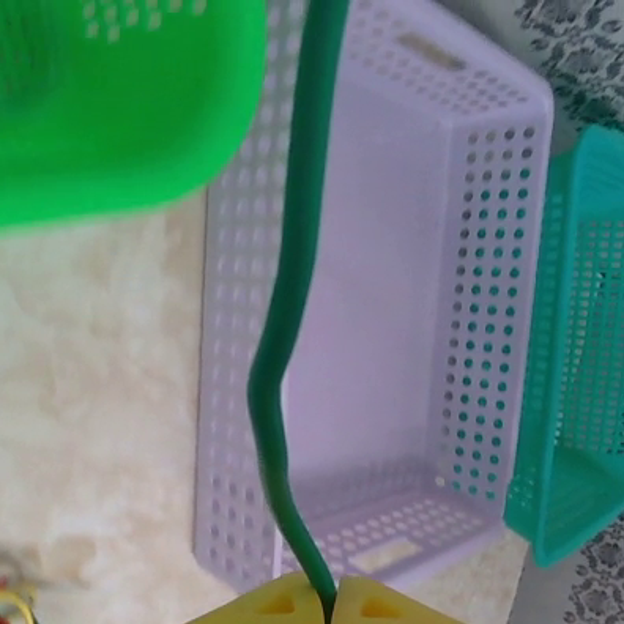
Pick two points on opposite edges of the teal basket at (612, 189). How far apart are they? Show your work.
True span ~ 35.3 cm
Edge pixels: (566, 555), (620, 133)
Span in pixels = sqrt((620 - 566)**2 + (555 - 133)**2) = 425 px
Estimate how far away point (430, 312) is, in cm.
51.2
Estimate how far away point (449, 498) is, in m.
0.514
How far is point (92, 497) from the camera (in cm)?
31.8
